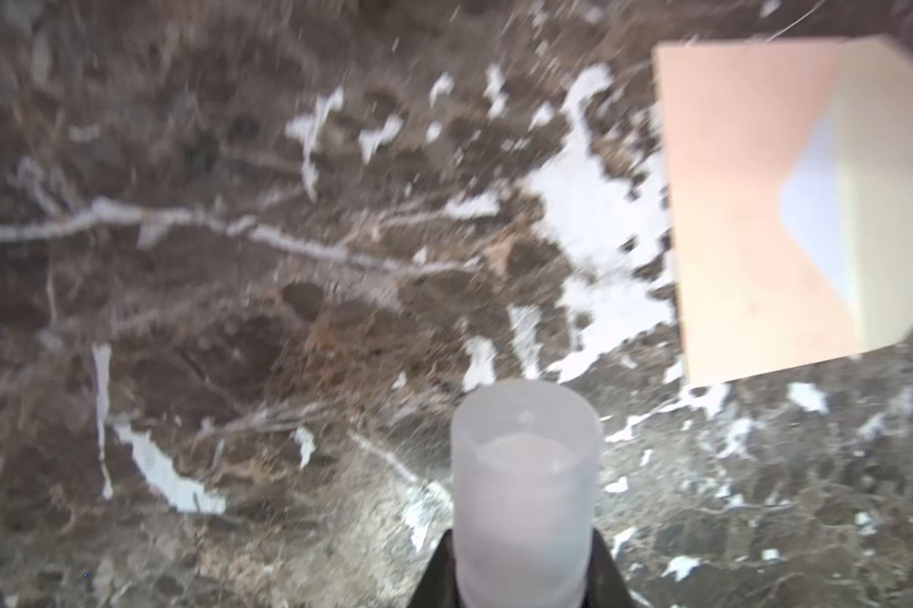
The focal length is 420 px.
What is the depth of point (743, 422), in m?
0.224
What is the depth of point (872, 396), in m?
0.242
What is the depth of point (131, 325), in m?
0.163
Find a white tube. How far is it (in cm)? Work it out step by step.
Location: (536, 558)
Opposite edges: (454, 534), (591, 534)
Size in pixels = 591 - 454 = 137 px
Real size: about 2.2 cm
Distance from the camera = focal length * real size / size in pixels = 420 * 2.2 / 137 = 6.7 cm
